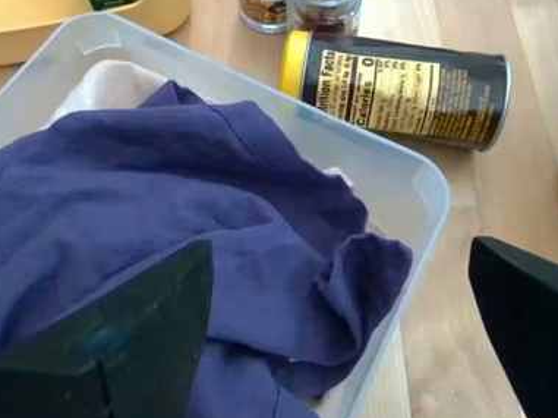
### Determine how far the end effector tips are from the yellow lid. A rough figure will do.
about 0.15 metres

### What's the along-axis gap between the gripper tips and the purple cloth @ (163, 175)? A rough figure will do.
about 0.08 metres

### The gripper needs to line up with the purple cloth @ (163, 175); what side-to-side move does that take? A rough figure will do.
0.06 metres left

